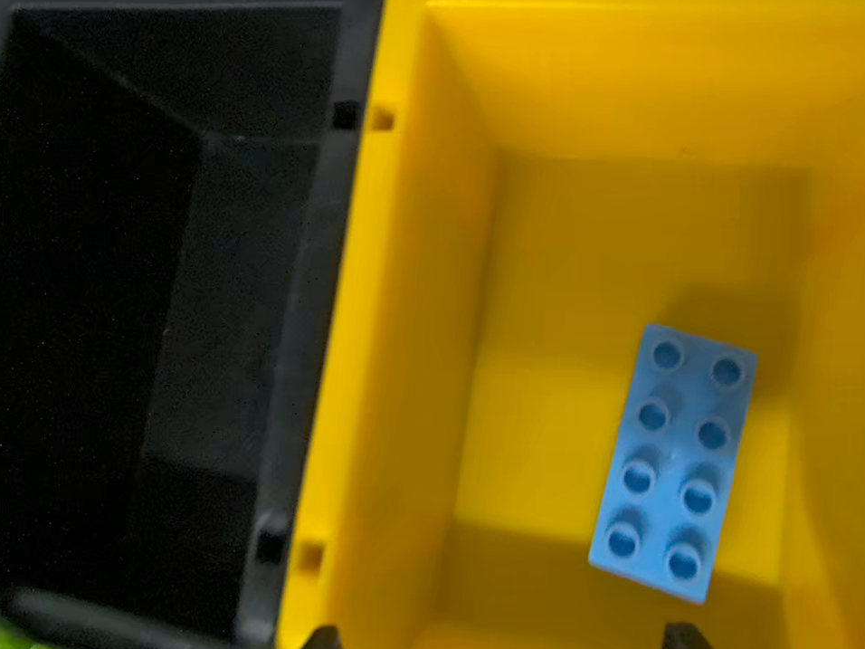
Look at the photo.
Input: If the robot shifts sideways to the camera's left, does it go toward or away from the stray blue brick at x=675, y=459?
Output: away from
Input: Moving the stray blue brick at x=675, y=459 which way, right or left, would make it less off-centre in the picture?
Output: left
